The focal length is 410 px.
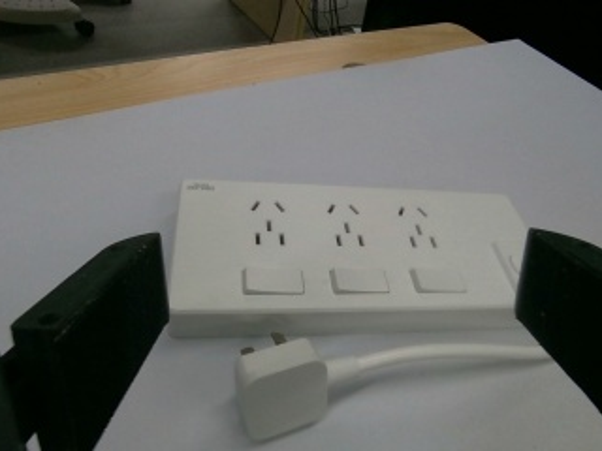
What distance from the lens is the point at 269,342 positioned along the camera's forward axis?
0.656 ft

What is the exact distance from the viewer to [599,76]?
0.86m

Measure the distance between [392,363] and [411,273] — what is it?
0.05 m

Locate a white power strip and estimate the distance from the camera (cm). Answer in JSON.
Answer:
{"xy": [343, 258], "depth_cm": 21.4}

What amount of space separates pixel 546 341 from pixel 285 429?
0.12m

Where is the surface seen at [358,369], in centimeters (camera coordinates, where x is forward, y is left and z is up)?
(17.9, -2.5, -6.3)

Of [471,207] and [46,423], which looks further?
[471,207]

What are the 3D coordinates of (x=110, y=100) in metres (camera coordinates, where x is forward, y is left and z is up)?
(0.337, 0.160, 0.105)

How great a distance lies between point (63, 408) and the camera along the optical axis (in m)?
0.06

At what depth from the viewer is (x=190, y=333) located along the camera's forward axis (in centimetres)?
19.1

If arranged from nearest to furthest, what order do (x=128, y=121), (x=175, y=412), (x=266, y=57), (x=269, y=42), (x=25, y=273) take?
(x=175, y=412), (x=25, y=273), (x=128, y=121), (x=266, y=57), (x=269, y=42)

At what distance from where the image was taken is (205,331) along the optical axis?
192mm

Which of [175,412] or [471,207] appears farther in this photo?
[471,207]

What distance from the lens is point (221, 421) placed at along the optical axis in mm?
174

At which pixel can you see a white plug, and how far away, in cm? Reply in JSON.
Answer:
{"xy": [281, 386], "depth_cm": 15.9}

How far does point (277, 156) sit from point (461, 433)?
0.669ft

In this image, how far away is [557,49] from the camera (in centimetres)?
91.3

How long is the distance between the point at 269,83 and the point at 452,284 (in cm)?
23.9

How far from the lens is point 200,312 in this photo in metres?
0.18
